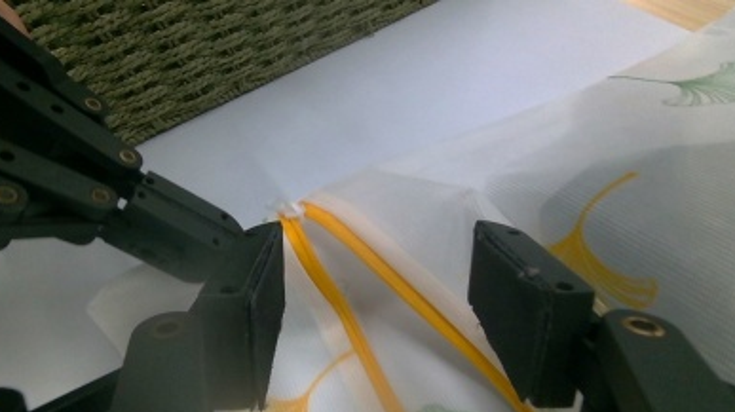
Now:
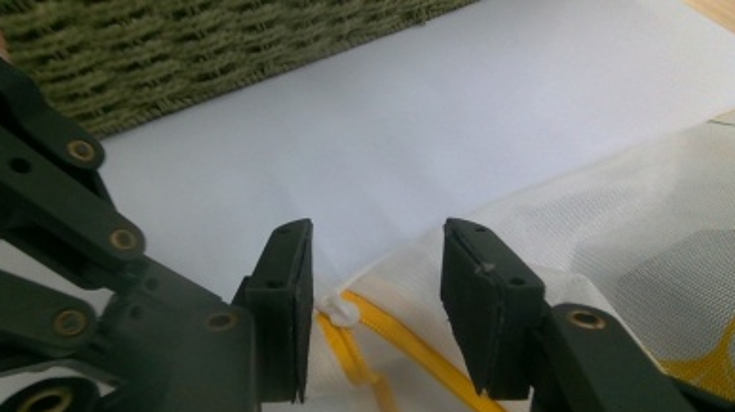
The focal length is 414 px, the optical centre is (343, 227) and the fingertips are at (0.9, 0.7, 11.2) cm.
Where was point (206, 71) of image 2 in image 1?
[189, 92]
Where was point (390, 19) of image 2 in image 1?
[341, 34]
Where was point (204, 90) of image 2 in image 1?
[189, 108]
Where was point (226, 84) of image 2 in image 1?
[208, 102]
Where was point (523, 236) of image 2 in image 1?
[448, 174]
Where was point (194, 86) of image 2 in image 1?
[181, 106]
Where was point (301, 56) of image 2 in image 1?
[268, 72]
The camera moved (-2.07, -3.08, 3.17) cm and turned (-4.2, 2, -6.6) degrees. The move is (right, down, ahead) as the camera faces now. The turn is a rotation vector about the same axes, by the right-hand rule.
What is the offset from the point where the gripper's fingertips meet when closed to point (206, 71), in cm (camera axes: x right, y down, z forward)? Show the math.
Match in image 1: (189, 92)
Lens distortion: small
Without the rotation = (189, 92) rotated by (4.2, -2, 6.6) degrees = (187, 37)
Shift in y = 37 − 71 = -34 px
Pixels from centre = 37 − 227 = -190 px
Depth = (focal length × move down − pixels from centre × move ahead) / shift = (414 × (-3.08) − (-190) × 3.17) / (-34) = (-1275.12 − (-602.3)) / (-34) = -672.82 / (-34) = 19.8 cm
Right of the camera = (x − centre x) × depth / focal length = (206 − 343) × 19.8 / 414 = -6.6 cm
Down from the camera = (y − centre y) × depth / focal length = (71 − 227) × 19.8 / 414 = -7.5 cm
From the fingertips = (right, down, depth) − fingertips = (-6.6, -7.5, 19.8) − (0.9, 0.7, 11.2) = (-7.5, -8.2, 8.6) cm
Would the fingertips close on that exact spot? no
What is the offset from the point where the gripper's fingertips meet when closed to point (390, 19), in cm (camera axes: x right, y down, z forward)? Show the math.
Match in image 1: (341, 34)
Lens distortion: small
Without the rotation = (341, 34) rotated by (4.2, -2, 6.6) degrees = (351, -4)
Shift in x = 351 − 390 = -39 px
Pixels from centre = 351 − 343 = 8 px
Depth = (focal length × move right − pixels from centre × move ahead) / shift = (414 × (-2.07) − 8 × 3.17) / (-39) = (-856.98 − 25.36) / (-39) = -882.34 / (-39) = 22.6 cm
Right of the camera = (x − centre x) × depth / focal length = (390 − 343) × 22.6 / 414 = 2.6 cm
Down from the camera = (y − centre y) × depth / focal length = (19 − 227) × 22.6 / 414 = -11.4 cm
From the fingertips = (right, down, depth) − fingertips = (2.6, -11.4, 22.6) − (0.9, 0.7, 11.2) = (1.7, -12.1, 11.4) cm
Would the fingertips close on that exact spot? no
